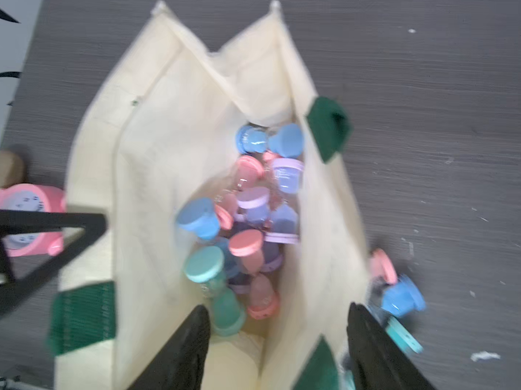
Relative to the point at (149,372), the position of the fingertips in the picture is higher.
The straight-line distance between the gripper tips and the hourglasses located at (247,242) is 0.20 metres.
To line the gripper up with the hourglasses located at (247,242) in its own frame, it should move 0.05 metres to the left and 0.10 metres down.
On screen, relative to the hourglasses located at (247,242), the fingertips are lower.
